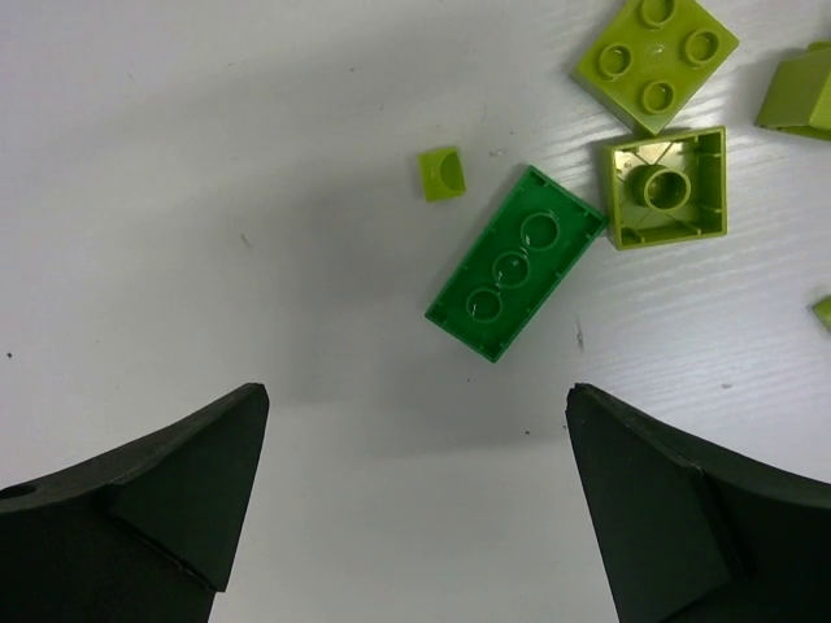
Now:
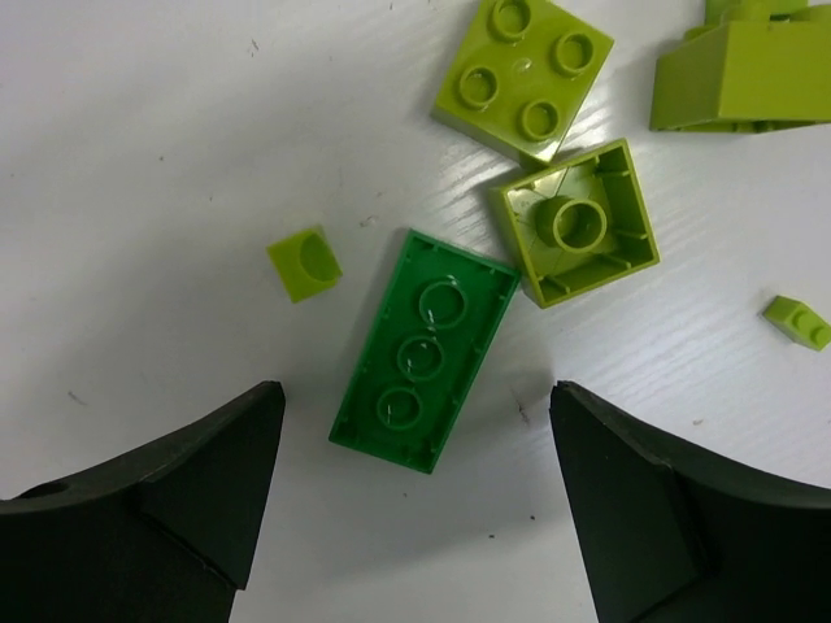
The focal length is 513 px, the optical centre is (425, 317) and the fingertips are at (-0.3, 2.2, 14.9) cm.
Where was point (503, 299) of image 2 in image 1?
[588, 237]
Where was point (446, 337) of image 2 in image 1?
[535, 258]
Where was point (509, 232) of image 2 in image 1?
[608, 185]
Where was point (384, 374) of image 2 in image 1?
[480, 276]
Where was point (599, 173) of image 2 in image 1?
[697, 152]
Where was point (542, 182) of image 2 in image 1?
[645, 149]
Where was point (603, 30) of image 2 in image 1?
[732, 31]
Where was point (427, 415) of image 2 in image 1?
[504, 317]
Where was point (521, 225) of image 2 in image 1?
[619, 181]
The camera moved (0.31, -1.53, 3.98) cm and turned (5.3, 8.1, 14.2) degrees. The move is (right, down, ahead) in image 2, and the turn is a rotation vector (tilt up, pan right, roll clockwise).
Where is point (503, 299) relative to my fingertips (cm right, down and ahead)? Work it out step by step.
Match in image 1: (588, 237)
Lens distortion: small
Corrected for the turn = (588, 237) rotated by (-5.3, -8.1, -14.2) degrees = (493, 259)
Parallax in y = 259 - 299 = -40 px
Pixels from centre = 259 - 317 = -58 px
Depth = (focal length * move down - pixels from centre * move ahead) / parallax = (513 * (-1.53) - (-58) * 3.98) / (-40) = (-784.89 - (-230.84)) / (-40) = -554.05 / (-40) = 13.9 cm
Right of the camera = (x - centre x) * depth / focal length = (503 - 425) * 13.9 / 513 = 2.1 cm
Down from the camera = (y - centre y) * depth / focal length = (299 - 317) * 13.9 / 513 = -0.5 cm
From the fingertips = (right, down, depth) - fingertips = (2.1, -0.5, 13.9) - (-0.3, 2.2, 14.9) = (2.4, -2.7, -1.0) cm
Is that point where the fingertips would close? no
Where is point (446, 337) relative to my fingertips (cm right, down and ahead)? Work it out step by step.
Match in image 1: (535, 258)
Lens distortion: small
Corrected for the turn = (535, 258) rotated by (-5.3, -8.1, -14.2) degrees = (450, 290)
Parallax in y = 290 - 337 = -47 px
Pixels from centre = 290 - 317 = -27 px
Depth = (focal length * move down - pixels from centre * move ahead) / parallax = (513 * (-1.53) - (-27) * 3.98) / (-47) = (-784.89 - (-107.46)) / (-47) = -677.43 / (-47) = 14.4 cm
Right of the camera = (x - centre x) * depth / focal length = (446 - 425) * 14.4 / 513 = 0.6 cm
Down from the camera = (y - centre y) * depth / focal length = (337 - 317) * 14.4 / 513 = 0.6 cm
From the fingertips = (right, down, depth) - fingertips = (0.6, 0.6, 14.4) - (-0.3, 2.2, 14.9) = (0.9, -1.6, -0.5) cm
Is that point where the fingertips would close? maybe
